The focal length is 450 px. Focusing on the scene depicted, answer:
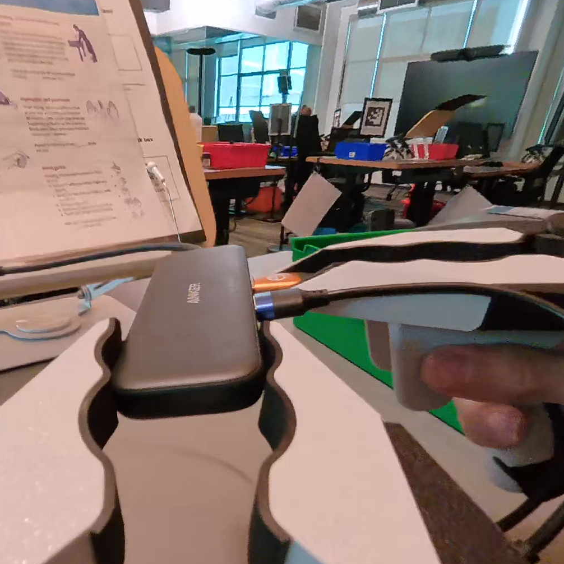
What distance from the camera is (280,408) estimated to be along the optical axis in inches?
3.89

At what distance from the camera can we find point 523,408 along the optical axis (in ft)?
0.636

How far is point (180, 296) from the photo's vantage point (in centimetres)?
15.3

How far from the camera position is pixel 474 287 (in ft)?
0.506

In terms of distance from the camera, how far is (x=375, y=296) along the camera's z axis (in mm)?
162

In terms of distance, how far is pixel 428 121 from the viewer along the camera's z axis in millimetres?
3754

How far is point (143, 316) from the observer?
14.0 cm

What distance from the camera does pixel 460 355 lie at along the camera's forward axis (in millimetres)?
173
